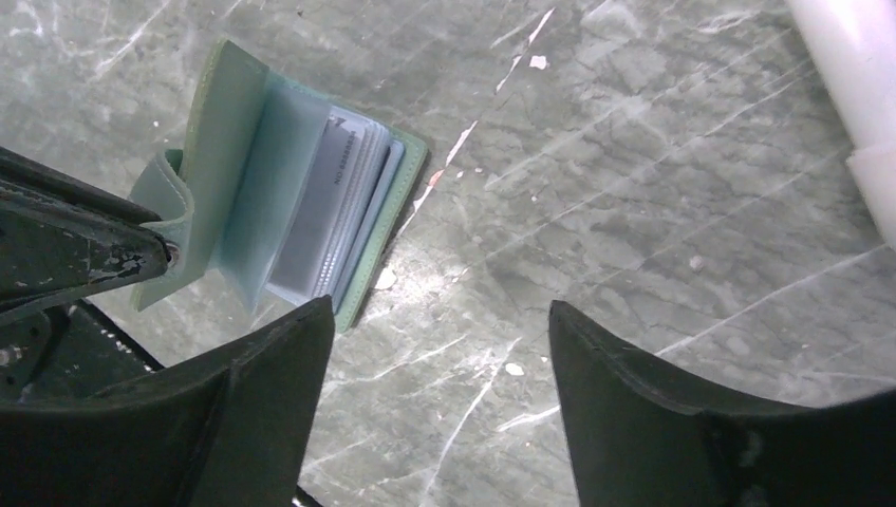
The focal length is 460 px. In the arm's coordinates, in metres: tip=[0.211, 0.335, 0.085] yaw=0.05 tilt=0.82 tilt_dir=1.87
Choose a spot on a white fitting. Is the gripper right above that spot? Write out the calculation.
White fitting: at (847, 26)
Going straight down, the gripper lands at: (483, 277)
Gap right in the picture ≈ 0.133 m
Gap up in the picture ≈ 0.095 m
Picture right, in the arm's axes = (cos(yaw), sin(yaw)) = (cos(0.05), sin(0.05)) = (0.999, 0.050)
Picture up, in the arm's axes = (-sin(yaw), cos(yaw)) = (-0.050, 0.999)
Move = gap right × picture right + gap up × picture up = 0.133 × (0.999, 0.050) + 0.095 × (-0.050, 0.999) = (0.128, 0.102) m
New position = tip + move = (0.211, 0.335) + (0.128, 0.102) = (0.339, 0.437) m
Length of the move = √(0.128² + 0.102²) = 0.164 m
Lined up (within 0.02 m)? 0.164 ≥ 0.02, so no
